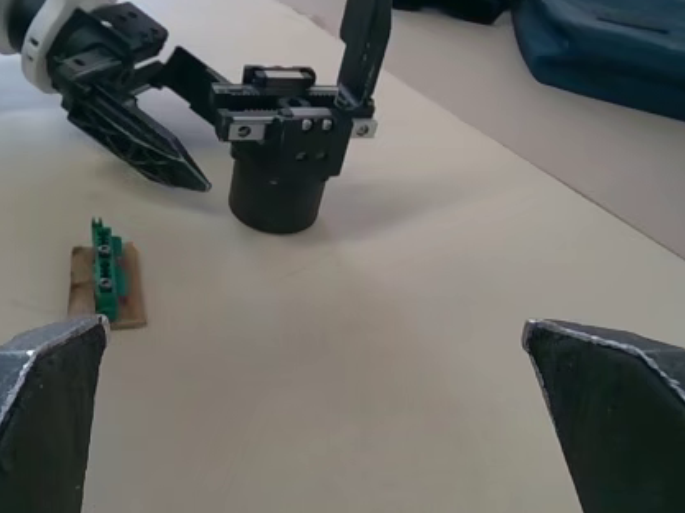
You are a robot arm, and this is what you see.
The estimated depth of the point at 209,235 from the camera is 0.301 m.
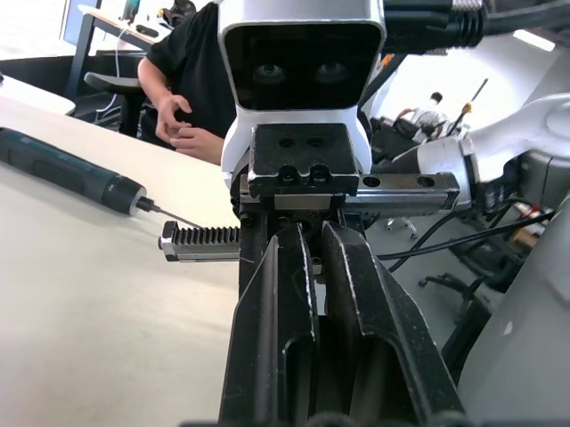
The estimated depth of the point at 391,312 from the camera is 0.062 m.
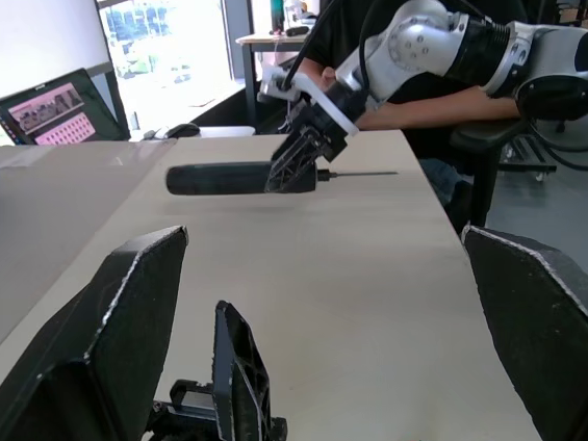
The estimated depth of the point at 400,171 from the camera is 0.543 m.
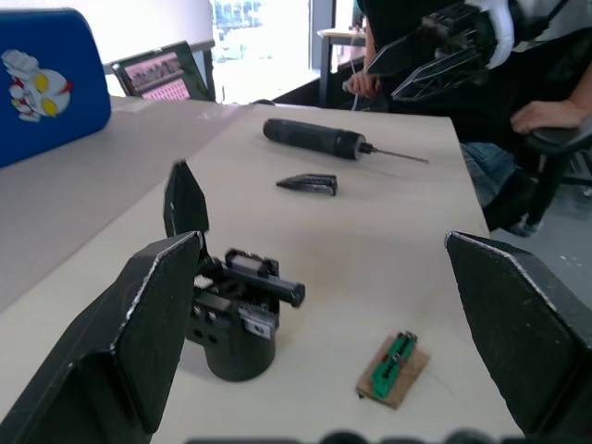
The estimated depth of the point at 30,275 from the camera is 0.331 m.
